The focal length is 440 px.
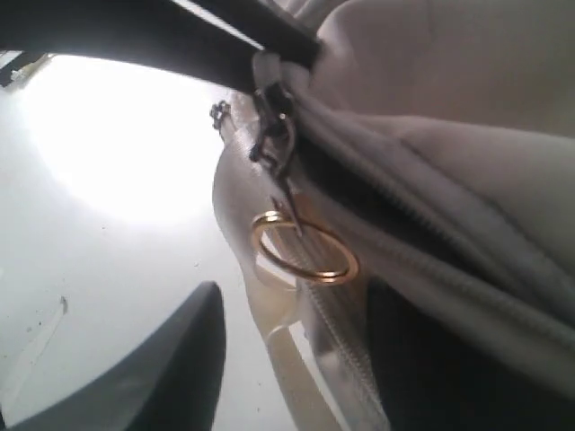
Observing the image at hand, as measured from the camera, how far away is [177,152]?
42.9cm

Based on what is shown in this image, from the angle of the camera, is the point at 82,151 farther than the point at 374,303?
Yes

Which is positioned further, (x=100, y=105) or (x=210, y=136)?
(x=100, y=105)

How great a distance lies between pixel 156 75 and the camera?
54.9cm

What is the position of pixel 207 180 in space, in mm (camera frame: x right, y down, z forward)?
(-69, -12, 385)

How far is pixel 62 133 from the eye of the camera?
1.763ft

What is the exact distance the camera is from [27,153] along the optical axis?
21.01 inches

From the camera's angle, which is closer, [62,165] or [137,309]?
[137,309]

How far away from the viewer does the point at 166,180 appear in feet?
1.332

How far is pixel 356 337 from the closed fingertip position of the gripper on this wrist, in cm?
1.8

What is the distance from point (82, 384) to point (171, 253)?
0.104 m

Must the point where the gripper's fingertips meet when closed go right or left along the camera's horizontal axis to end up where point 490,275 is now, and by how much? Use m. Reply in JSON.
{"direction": "right", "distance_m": 0.033}

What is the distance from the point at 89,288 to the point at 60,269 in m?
0.047

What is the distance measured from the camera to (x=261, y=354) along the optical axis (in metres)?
0.264

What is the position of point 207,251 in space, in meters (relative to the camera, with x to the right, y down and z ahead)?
(-0.059, 0.042, 0.332)

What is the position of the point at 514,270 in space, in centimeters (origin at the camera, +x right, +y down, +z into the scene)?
(3.7, 1.2, 7.3)

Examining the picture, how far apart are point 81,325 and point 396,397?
0.307m

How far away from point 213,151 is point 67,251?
154 mm

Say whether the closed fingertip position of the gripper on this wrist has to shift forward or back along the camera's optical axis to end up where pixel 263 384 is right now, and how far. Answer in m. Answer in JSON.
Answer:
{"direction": "forward", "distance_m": 0.131}

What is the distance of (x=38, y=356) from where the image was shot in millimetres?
325

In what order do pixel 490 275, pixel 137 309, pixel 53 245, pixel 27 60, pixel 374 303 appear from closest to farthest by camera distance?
1. pixel 490 275
2. pixel 374 303
3. pixel 137 309
4. pixel 53 245
5. pixel 27 60

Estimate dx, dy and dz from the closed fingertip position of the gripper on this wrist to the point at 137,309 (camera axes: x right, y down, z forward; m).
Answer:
(-0.108, 0.048, 0.200)

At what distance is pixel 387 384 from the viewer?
89 mm

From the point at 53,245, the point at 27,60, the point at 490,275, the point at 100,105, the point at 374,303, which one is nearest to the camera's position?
the point at 490,275

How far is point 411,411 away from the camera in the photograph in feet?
0.238

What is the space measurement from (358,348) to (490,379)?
4.4 centimetres
